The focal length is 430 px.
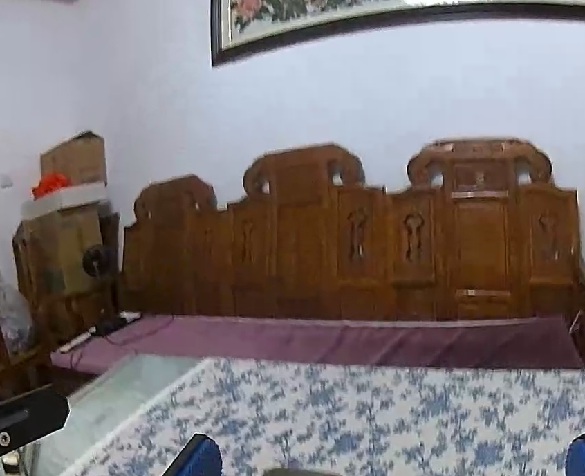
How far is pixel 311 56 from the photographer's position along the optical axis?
1663 mm

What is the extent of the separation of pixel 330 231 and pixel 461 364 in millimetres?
769

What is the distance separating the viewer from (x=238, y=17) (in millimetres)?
1782

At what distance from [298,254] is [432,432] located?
1132 mm

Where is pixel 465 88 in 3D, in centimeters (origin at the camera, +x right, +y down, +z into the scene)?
(59.3, -57.2, 141.3)

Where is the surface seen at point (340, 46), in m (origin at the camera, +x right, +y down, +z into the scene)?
(0.152, -0.784, 1.605)

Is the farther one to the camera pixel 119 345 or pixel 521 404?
pixel 119 345

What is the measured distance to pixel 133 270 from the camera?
2.13 metres

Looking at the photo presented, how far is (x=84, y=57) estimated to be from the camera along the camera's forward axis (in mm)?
2332

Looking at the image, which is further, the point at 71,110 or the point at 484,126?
the point at 71,110

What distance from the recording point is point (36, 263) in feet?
6.31

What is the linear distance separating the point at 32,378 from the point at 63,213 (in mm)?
801

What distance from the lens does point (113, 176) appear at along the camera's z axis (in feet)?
7.45

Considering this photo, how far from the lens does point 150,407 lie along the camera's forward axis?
0.85 meters

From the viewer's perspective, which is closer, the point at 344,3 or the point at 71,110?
the point at 344,3

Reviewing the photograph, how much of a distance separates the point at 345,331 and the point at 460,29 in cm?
120.1

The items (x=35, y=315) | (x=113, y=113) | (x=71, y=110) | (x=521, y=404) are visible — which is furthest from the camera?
(x=71, y=110)

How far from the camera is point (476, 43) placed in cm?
136.9

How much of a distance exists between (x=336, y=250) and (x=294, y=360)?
1.679 feet

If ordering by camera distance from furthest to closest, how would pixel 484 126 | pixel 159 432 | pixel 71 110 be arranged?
pixel 71 110 → pixel 484 126 → pixel 159 432

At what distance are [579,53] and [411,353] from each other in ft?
4.08

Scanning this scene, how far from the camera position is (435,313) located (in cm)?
142.2

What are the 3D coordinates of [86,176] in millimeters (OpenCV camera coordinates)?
(-1162, -382, 2176)
